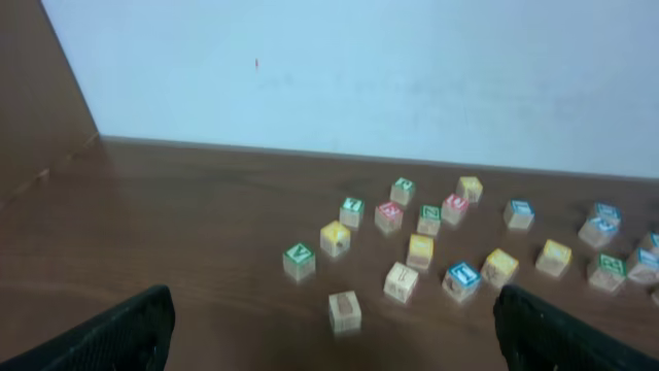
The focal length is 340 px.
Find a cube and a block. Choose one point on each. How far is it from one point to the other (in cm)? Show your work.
Cube: pixel (499, 267), depth ≈ 41.4 cm
Block: pixel (404, 276), depth ≈ 39.7 cm
Difference in the image plane ≈ 12.3 cm
Depth difference = 41.4 − 39.7 = 1.7 cm
Total distance = √(difference in the image plane² + depth difference²) = √(12.3² + 1.7²) = 12.4 cm
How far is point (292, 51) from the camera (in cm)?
56.0
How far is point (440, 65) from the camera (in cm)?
54.8
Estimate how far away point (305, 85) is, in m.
0.59
